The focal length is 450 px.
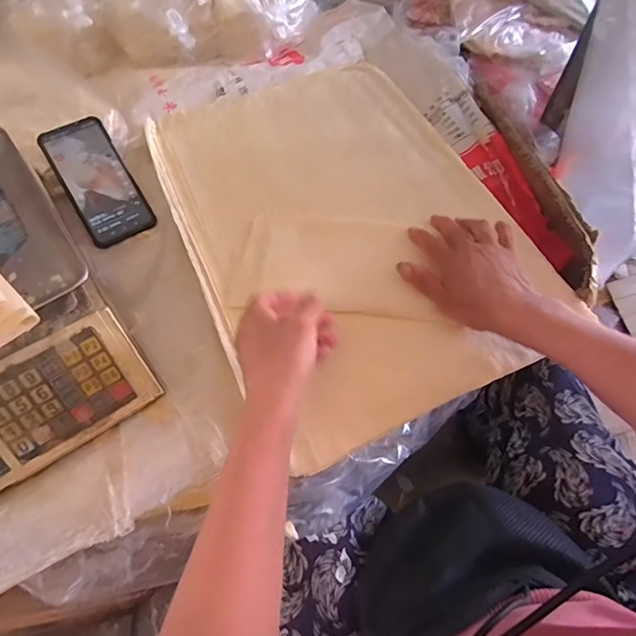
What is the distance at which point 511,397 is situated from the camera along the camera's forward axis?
548mm

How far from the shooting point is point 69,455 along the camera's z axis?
1.323 feet

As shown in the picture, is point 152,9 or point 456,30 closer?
point 152,9

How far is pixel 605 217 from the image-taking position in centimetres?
56.8

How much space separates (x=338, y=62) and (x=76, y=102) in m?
0.357

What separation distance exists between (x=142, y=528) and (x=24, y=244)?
0.904ft

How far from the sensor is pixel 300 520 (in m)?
0.459

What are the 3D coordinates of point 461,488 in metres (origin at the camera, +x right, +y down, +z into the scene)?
(0.160, 0.190, 0.500)

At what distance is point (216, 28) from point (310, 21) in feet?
0.636

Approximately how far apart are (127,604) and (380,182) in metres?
0.505

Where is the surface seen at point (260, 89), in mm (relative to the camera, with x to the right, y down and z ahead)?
(-83, -326, 640)

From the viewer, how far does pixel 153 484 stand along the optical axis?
39.0 centimetres

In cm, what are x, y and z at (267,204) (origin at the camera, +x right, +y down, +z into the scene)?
(-5.8, -13.1, 51.6)

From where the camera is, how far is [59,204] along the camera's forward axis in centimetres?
52.5

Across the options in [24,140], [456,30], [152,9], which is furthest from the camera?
[456,30]

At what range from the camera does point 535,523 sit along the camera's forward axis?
45.4cm

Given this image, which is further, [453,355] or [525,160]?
[525,160]

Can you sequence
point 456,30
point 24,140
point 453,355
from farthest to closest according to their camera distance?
1. point 456,30
2. point 24,140
3. point 453,355

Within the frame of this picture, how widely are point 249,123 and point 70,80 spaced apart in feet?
0.751

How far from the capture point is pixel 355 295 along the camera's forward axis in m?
0.448

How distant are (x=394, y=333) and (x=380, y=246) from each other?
105mm

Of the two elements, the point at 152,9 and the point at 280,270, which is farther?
the point at 152,9

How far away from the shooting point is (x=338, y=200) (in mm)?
518
